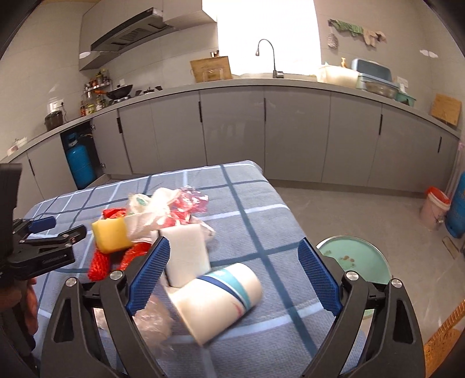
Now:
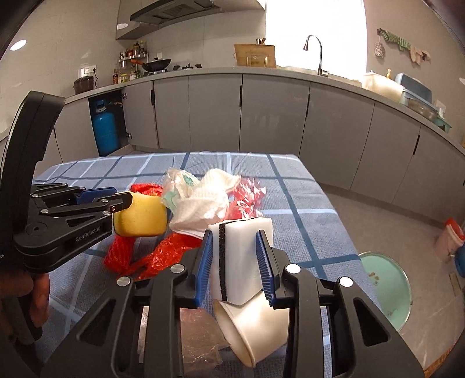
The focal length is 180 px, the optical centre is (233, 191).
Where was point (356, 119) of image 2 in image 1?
[314, 113]
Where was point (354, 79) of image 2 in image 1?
[310, 74]
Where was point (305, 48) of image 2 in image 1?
[257, 54]
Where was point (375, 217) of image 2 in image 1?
[352, 203]
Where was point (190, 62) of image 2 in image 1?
[151, 85]
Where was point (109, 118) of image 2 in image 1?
[81, 151]
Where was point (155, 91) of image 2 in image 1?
[120, 118]
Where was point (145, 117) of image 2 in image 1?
[115, 145]
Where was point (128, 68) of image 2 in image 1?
[94, 98]
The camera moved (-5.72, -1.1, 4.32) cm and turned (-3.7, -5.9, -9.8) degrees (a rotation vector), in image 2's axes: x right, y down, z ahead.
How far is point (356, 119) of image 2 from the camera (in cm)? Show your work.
Match in image 1: (314, 113)
Lens distortion: too large to triangulate
Depth by eye ~ 83.0 cm
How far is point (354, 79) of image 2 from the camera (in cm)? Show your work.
Match in image 1: (310, 74)
Lens distortion: too large to triangulate
Depth by eye ~ 105.2 cm
